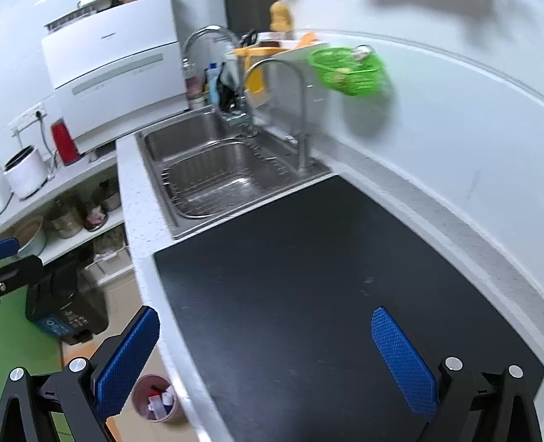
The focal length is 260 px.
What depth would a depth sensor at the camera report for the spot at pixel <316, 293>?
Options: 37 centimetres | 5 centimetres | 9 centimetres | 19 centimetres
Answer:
37 centimetres
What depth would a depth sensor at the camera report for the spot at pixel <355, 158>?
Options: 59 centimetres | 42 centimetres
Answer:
59 centimetres
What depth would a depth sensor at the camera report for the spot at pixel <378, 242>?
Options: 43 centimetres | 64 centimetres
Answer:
43 centimetres
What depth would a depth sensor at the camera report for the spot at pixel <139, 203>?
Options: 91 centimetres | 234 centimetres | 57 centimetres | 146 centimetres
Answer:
57 centimetres
